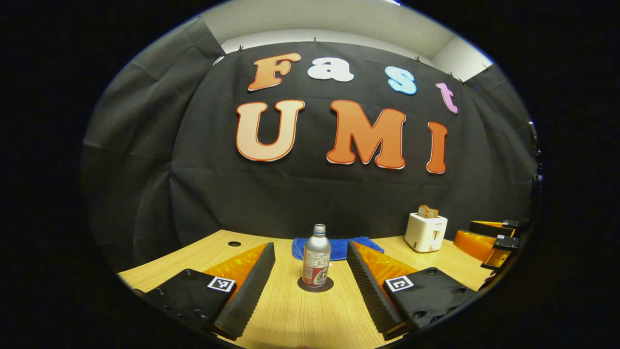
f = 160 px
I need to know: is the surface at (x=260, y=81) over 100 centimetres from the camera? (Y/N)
N
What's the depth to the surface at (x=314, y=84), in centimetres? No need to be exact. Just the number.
63
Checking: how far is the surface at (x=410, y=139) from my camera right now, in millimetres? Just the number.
628
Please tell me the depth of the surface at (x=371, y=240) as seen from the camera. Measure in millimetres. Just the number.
650
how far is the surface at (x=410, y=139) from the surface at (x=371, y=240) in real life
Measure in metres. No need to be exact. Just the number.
0.59
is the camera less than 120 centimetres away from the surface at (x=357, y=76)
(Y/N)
Y
